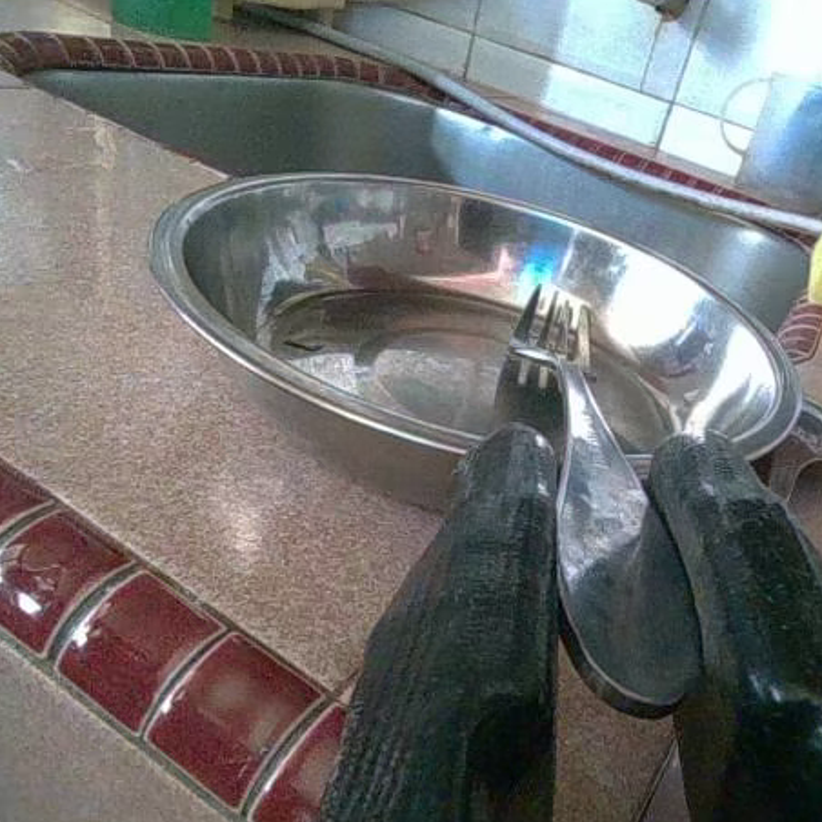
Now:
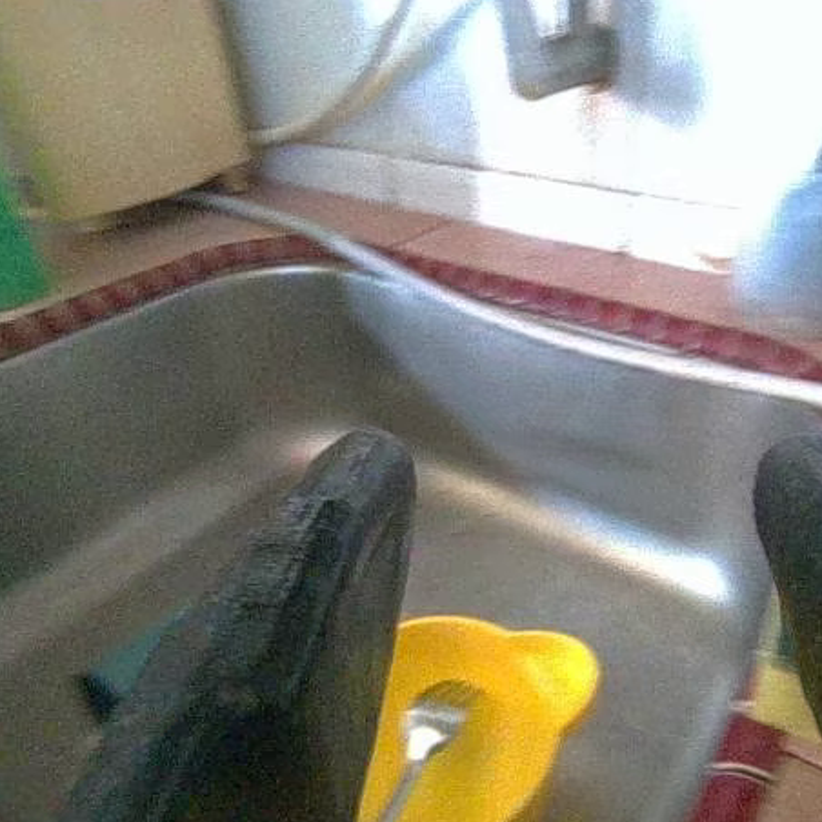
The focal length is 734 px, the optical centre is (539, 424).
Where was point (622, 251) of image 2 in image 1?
[654, 146]
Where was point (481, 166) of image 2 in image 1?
[552, 59]
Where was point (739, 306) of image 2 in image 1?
[748, 180]
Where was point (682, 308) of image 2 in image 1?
[707, 178]
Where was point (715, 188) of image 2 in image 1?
[735, 108]
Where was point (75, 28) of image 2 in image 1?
out of view
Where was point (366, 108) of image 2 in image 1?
out of view
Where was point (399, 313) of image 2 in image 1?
[481, 145]
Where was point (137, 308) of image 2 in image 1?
[280, 77]
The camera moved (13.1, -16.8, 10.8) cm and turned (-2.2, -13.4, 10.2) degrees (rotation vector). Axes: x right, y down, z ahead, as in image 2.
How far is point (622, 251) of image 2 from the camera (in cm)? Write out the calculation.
Same point in image 1: (654, 146)
Lens distortion: small
Corrected for the turn = (654, 146) rotated by (2.2, 13.4, -10.2) degrees = (783, 62)
Shift in y = 62 - 251 = -189 px
Pixels from centre = 62 - 424 = -362 px
Depth = (focal length * move down - pixels from centre * move ahead) / shift = (734 * (-16.8) - (-362) * 10.8) / (-189) = (-12331.2 - (-3909.6)) / (-189) = -8421.6 / (-189) = 44.6 cm
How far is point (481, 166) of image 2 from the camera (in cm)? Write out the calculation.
Same point in image 1: (552, 59)
Lens distortion: small
Corrected for the turn = (552, 59) rotated by (2.2, 13.4, -10.2) degrees = (657, 3)
Shift in x = 657 - 481 = 176 px
Pixels from centre = 657 - 539 = 118 px
Depth = (focal length * move right - pixels from centre * move ahead) / shift = (734 * 13.1 - 118 * 10.8) / 176 = (9615.4 - 1274.4) / 176 = 8341 / 176 = 47.4 cm
